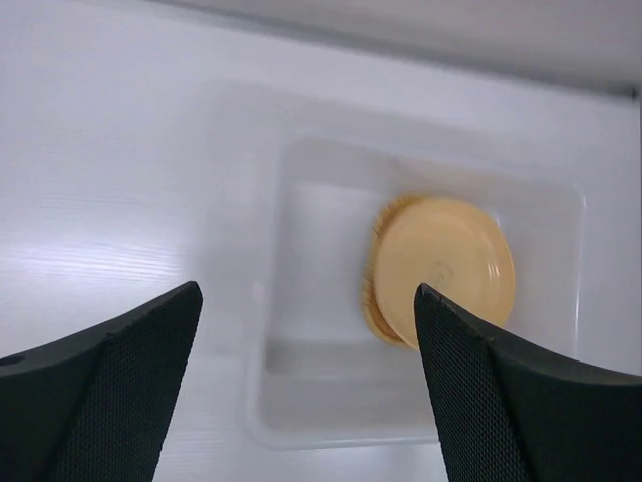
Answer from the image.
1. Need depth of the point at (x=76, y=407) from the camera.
7.5 cm
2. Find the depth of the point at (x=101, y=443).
8.4 cm
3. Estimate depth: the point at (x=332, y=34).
52.0 cm
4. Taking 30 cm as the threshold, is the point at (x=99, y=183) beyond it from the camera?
yep
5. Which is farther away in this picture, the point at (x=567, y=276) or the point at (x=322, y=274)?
the point at (x=567, y=276)
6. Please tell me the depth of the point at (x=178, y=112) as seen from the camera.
47.1 cm
